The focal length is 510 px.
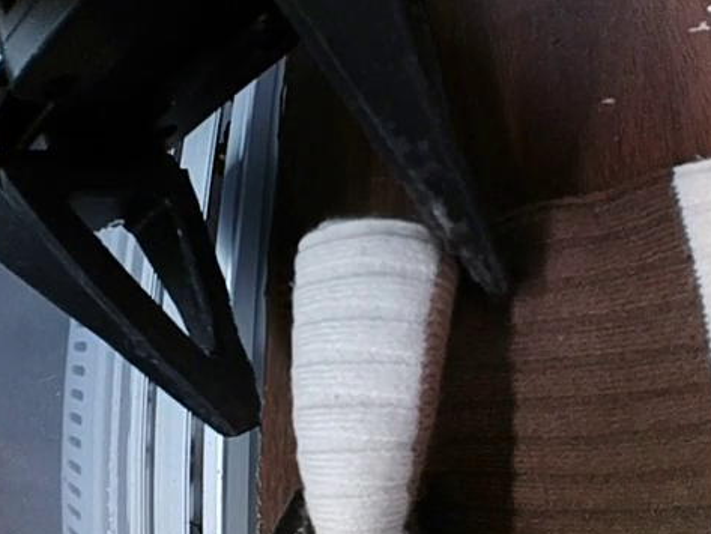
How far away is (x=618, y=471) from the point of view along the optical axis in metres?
0.074

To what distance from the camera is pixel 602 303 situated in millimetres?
82

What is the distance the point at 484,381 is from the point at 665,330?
0.035 meters

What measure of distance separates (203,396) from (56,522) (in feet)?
0.637

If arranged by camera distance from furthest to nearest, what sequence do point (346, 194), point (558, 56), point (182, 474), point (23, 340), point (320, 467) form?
point (23, 340) > point (182, 474) > point (346, 194) > point (558, 56) > point (320, 467)

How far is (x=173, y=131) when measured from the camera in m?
0.126

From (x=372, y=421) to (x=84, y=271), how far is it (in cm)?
5.8

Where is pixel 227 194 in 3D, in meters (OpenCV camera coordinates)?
(-0.040, -0.023, 0.157)

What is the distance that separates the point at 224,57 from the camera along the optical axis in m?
0.108

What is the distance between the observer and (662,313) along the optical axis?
2.93 inches

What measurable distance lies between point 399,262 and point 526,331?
0.030m

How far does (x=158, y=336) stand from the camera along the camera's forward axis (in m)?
0.093

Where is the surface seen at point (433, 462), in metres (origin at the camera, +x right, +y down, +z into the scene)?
(0.016, 0.039, 0.096)

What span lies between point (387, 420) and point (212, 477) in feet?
0.296

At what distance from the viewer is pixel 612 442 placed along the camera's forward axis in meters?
0.075

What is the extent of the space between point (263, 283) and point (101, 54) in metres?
0.077

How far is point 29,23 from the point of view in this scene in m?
0.068

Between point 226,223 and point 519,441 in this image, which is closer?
point 519,441

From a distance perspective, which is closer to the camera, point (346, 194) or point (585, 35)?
point (585, 35)

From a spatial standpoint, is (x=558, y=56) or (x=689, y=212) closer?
(x=689, y=212)

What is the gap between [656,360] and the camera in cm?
7.4

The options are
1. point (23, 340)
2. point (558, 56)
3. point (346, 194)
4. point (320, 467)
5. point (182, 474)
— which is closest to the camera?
point (320, 467)

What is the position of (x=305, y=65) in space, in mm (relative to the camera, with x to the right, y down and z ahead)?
(-15, -61, 146)
